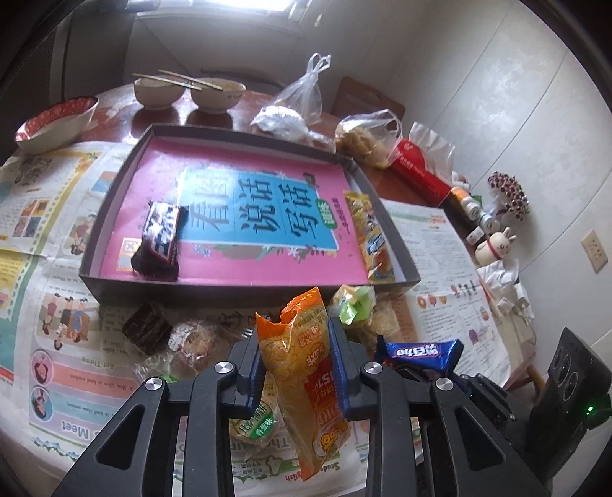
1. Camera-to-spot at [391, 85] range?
108.6 cm
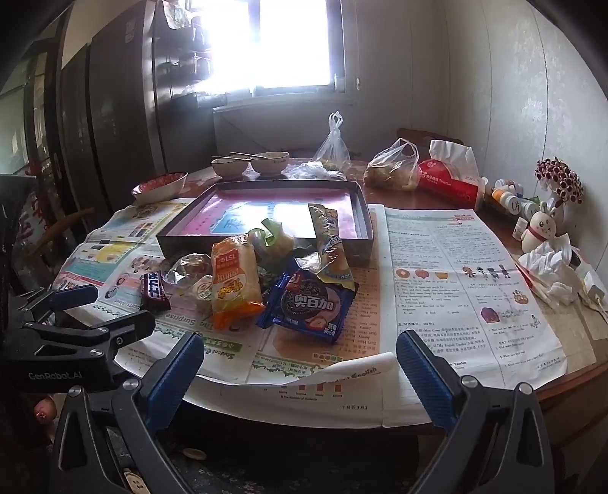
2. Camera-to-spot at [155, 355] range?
18.2 cm
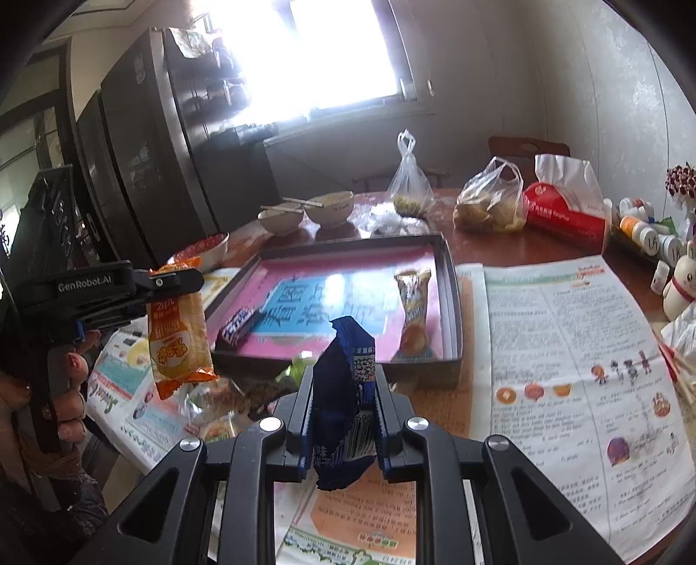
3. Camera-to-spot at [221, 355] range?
24.8 cm
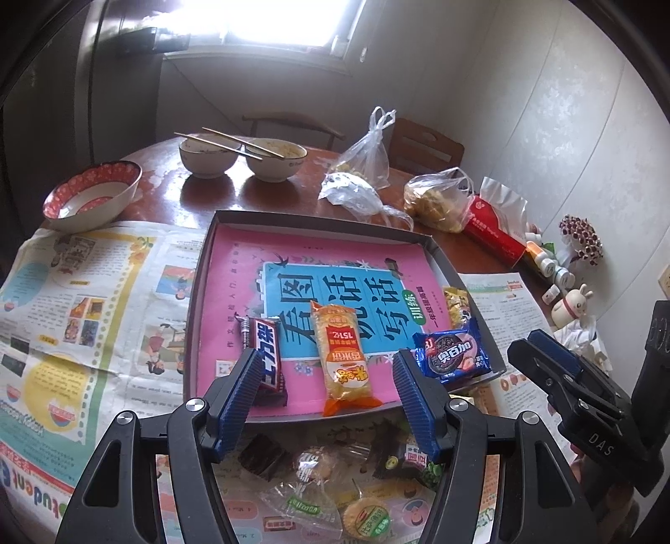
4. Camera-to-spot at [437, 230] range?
48.9 cm
